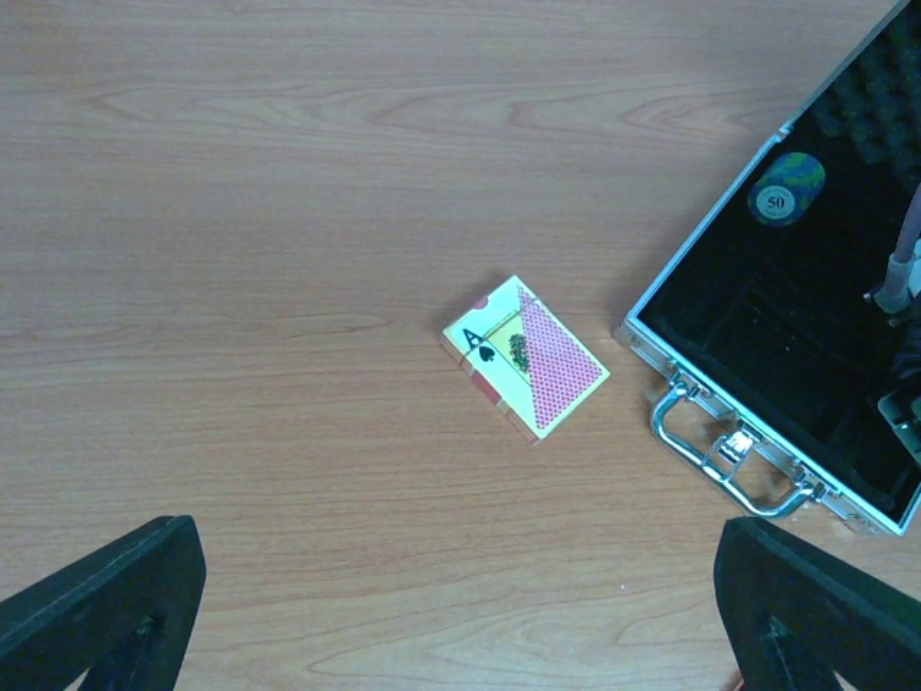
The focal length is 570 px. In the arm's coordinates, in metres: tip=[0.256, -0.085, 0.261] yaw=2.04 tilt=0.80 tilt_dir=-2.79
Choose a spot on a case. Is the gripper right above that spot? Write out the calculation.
Case: at (779, 333)
Spot straight below the gripper: (411, 556)
Error right in the image ~ 0.241 m
Error up in the image ~ 0.139 m
Image right, in the arm's axes = (cos(yaw), sin(yaw)) = (cos(2.04), sin(2.04)) = (-0.452, 0.892)
Image up, in the arm's axes = (-sin(yaw), cos(yaw)) = (-0.892, -0.452)
Move = error right * image right + error up * image up = 0.241 * (-0.452, 0.892) + 0.139 * (-0.892, -0.452) = (-0.233, 0.152) m
Goal = tip + move = (0.256, -0.085) + (-0.233, 0.152) = (0.023, 0.067) m
Distance to move = sqrt((-0.233)**2 + 0.152**2) = 0.278 m
Lined up (within 0.02 m)? 0.278 >= 0.02, so no
